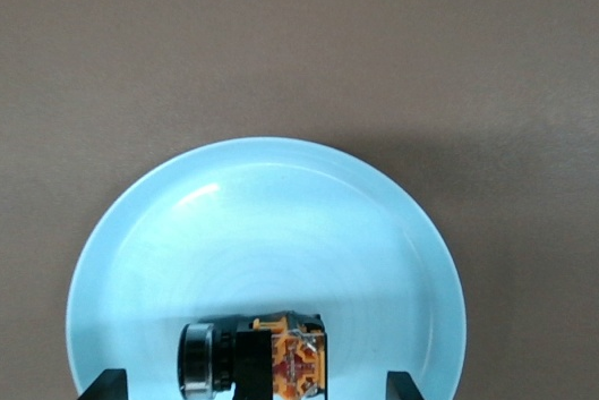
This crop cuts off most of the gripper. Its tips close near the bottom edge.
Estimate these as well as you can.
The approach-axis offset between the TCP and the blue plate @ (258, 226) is 49mm.
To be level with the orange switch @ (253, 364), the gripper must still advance 25mm.
